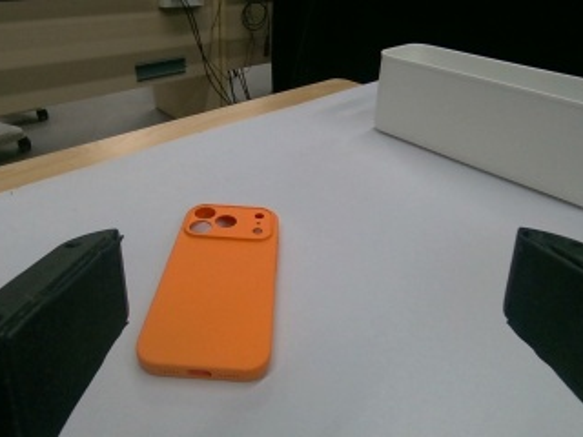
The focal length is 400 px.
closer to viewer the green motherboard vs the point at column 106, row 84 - green motherboard not found
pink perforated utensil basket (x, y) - pink perforated utensil basket not visible
